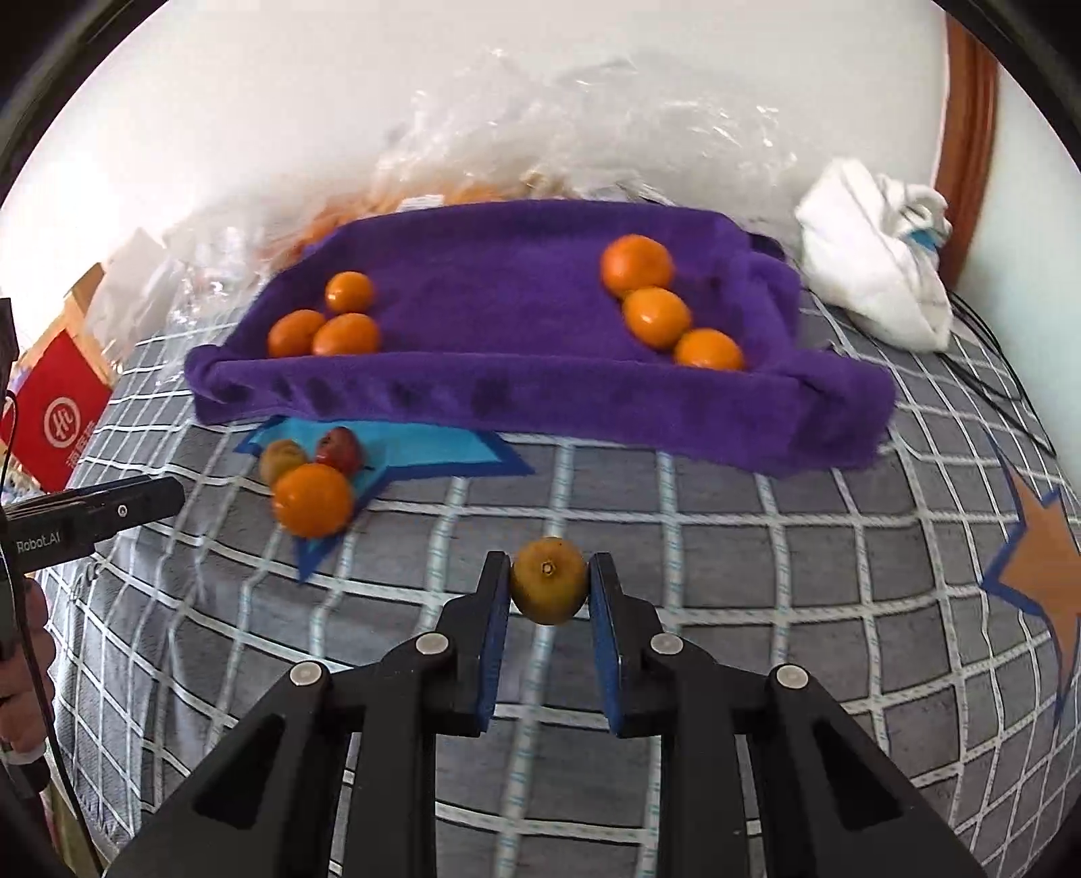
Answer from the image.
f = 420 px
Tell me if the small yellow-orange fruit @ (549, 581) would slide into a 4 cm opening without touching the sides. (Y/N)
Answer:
Y
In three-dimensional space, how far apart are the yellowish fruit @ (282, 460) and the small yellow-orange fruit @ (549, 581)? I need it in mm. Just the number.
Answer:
137
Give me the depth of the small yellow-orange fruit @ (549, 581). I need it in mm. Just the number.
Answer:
104
